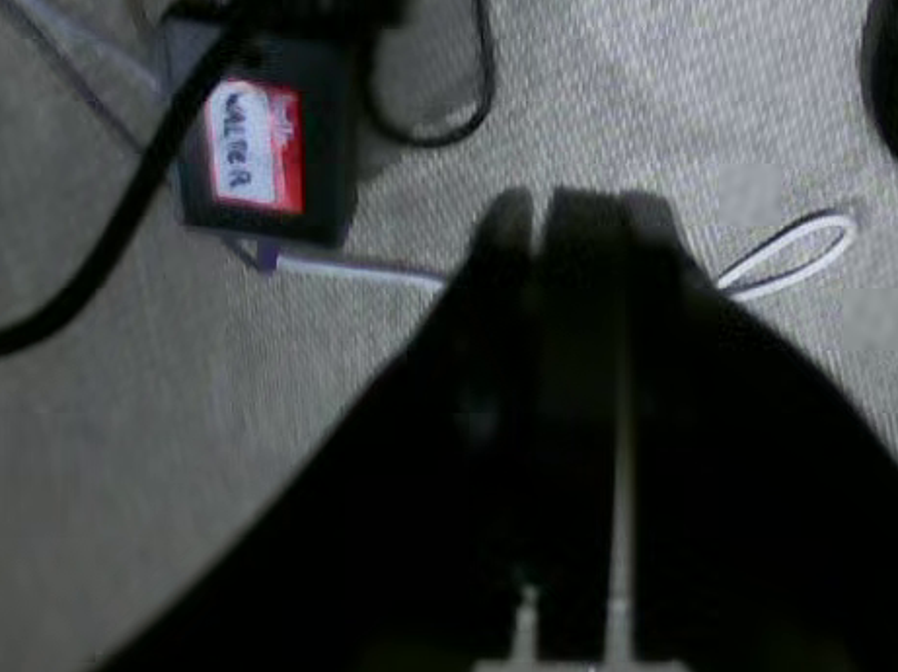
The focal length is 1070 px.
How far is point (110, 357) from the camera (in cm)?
78.7
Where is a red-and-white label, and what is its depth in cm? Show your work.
Pixel: (252, 110)
Edges: (251, 82), (256, 206)
Span in the image = √((256 − 251)² + (206 − 82)²) = 124 px
Actual span ≈ 6.8 cm
Distance from the camera = focal length × actual span ÷ span in the image = 1070 × 6.8 ÷ 124 = 58.7 cm
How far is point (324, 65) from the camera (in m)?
0.551
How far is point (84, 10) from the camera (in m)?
0.615
